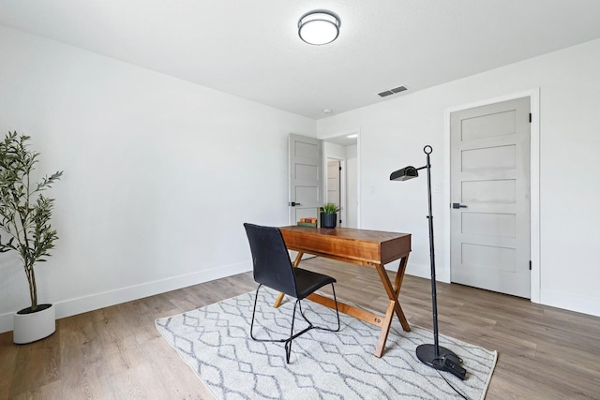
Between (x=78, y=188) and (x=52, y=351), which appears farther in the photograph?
(x=78, y=188)

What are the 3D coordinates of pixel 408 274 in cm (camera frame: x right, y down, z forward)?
(154, 105, 372)

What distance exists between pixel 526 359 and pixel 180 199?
3.49 m

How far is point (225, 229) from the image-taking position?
143 inches

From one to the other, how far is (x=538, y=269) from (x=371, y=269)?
6.10 ft

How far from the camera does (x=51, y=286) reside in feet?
7.83

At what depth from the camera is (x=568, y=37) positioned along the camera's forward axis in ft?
7.74

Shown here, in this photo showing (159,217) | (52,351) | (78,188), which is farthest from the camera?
(159,217)

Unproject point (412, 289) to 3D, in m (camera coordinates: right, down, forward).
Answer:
(1.32, 1.06, 3.10)

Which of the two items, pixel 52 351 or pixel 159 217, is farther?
pixel 159 217

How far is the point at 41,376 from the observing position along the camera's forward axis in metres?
1.64

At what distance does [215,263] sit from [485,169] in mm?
3544

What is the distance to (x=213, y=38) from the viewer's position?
7.73 feet

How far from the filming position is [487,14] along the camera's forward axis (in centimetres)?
205

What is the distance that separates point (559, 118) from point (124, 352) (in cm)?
432

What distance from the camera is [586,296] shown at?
2.47 m

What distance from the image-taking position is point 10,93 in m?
2.20

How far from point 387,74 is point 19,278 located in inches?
163

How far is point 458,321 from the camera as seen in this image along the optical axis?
2.32 metres

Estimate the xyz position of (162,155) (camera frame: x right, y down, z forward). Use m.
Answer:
(-1.60, -0.51, 3.05)

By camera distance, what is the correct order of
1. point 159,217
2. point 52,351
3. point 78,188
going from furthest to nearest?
point 159,217, point 78,188, point 52,351

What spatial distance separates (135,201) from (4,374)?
161 cm
